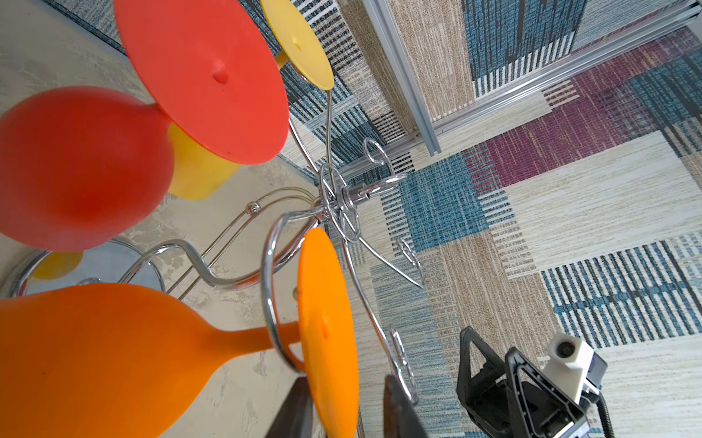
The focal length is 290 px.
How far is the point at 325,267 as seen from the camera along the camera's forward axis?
12.0 cm

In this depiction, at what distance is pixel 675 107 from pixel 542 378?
27.09 inches

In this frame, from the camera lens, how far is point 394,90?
69.0 cm

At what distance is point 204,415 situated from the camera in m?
0.388

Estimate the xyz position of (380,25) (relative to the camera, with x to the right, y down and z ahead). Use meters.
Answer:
(0.045, -0.280, 0.455)

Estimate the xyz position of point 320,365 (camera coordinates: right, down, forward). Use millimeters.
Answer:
(-10, 45, 92)

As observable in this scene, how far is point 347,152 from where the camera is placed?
2.844 feet

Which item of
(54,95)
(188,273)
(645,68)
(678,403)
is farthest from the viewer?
(645,68)

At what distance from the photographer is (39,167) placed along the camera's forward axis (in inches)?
5.25

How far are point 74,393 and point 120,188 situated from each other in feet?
0.293

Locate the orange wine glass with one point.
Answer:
(75, 378)

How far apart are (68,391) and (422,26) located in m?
0.644

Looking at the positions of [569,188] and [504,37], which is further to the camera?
[569,188]

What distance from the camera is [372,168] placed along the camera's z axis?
35.85 inches

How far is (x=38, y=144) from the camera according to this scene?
5.16 inches

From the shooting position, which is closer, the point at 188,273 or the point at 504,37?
the point at 188,273

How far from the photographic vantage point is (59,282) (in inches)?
11.30

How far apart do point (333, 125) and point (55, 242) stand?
0.647 meters
